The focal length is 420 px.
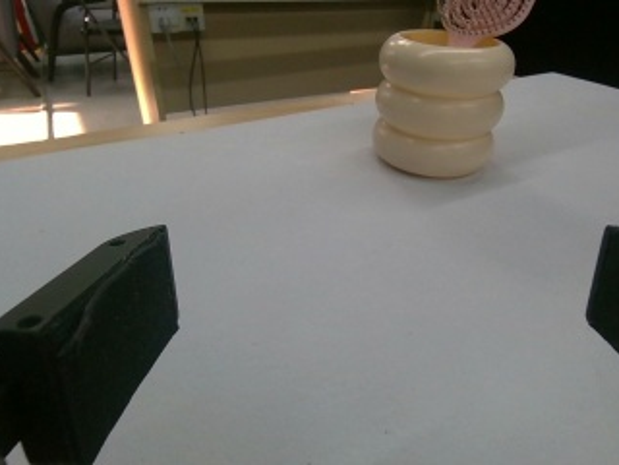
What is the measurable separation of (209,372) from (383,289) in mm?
97

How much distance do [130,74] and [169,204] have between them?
3507 mm

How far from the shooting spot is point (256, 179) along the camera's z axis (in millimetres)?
332

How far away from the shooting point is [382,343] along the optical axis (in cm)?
19.3

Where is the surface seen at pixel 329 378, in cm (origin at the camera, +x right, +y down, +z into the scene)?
(0.9, 6.2, 17.7)

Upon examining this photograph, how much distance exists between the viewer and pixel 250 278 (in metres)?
0.232

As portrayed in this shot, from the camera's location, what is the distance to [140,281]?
0.082 metres

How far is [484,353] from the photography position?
0.613 ft

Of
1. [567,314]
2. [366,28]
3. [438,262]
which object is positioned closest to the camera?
[567,314]

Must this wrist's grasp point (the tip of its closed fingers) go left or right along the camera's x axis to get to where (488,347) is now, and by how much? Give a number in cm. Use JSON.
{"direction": "right", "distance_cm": 6.6}

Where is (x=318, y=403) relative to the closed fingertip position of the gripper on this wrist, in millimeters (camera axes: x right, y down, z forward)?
(-14, 62, 56)

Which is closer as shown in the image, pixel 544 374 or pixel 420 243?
pixel 544 374

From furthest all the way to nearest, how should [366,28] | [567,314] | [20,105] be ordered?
[20,105] → [366,28] → [567,314]

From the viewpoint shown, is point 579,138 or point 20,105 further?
point 20,105

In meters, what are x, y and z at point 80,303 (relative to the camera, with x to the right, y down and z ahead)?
(-0.035, 0.011, 0.066)

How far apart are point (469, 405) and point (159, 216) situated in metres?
0.219

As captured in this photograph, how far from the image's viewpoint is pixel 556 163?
0.360 metres

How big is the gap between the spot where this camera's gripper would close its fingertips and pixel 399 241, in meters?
0.155

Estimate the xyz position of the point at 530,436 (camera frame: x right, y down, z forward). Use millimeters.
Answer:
(84, 78, 154)

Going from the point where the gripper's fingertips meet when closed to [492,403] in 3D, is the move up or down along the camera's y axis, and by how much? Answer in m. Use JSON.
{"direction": "down", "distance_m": 0.063}

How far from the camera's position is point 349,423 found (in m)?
0.161

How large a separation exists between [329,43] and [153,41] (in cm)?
63.1

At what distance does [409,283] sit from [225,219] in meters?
0.128

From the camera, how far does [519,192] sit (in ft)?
1.032

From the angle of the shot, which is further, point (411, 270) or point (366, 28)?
point (366, 28)

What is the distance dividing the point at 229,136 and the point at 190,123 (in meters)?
0.085

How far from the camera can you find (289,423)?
0.161 meters
